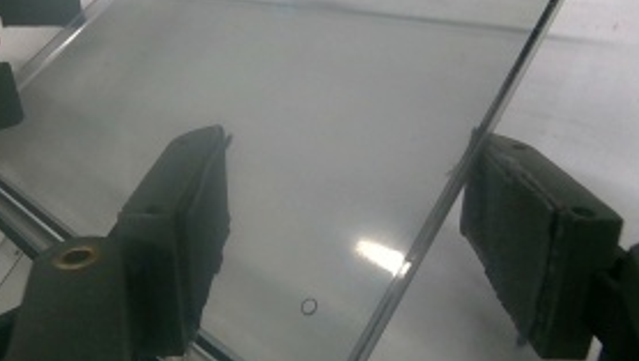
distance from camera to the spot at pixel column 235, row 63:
19.1 cm
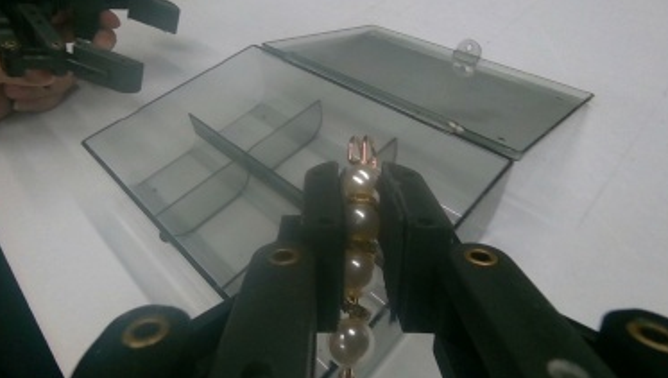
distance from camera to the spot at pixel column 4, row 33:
22.5 cm
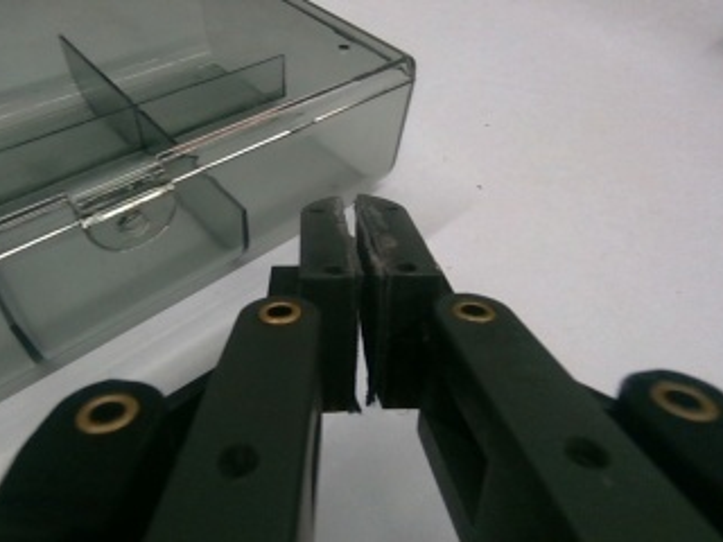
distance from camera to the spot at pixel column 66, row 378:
12.2 cm
